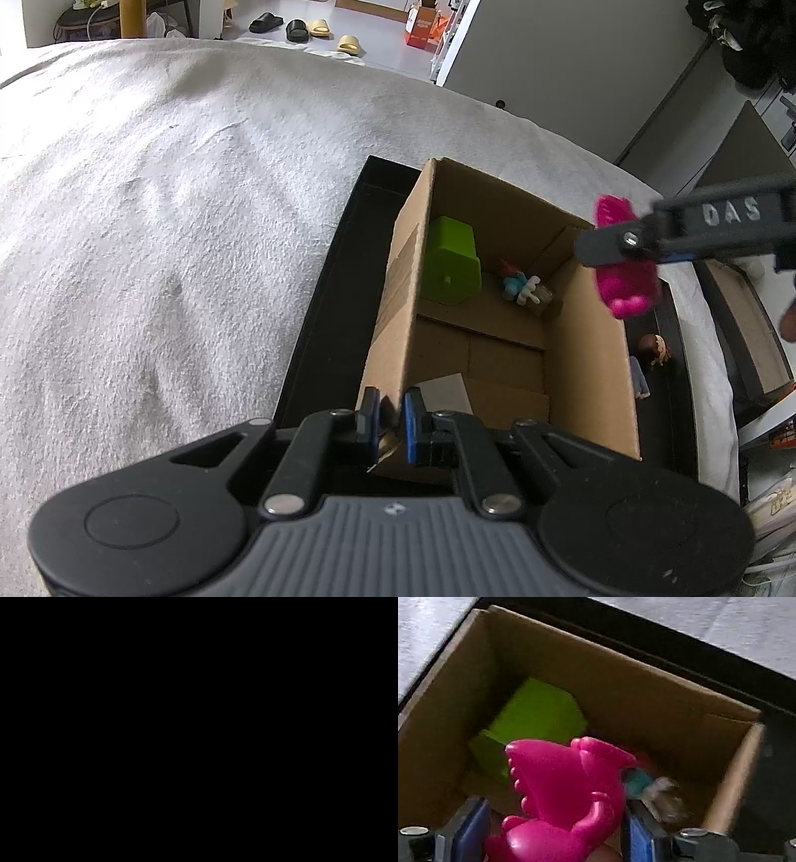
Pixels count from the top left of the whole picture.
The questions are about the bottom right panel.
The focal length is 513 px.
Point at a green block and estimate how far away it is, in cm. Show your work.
Location: (533, 721)
Edge pixels: (474, 757), (571, 695)
Apparent size = √((571 - 474)² + (757 - 695)²) = 115 px
Real size ≈ 6.5 cm
Depth = focal length · real size / apparent size = 513 · 6.5 / 115 = 29.0 cm
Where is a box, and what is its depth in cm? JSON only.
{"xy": [418, 749], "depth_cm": 25.0}
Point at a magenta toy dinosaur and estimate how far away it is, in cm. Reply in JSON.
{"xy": [558, 817], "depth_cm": 12.8}
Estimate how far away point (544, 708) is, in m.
0.280
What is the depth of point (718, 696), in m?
0.226
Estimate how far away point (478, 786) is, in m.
0.302
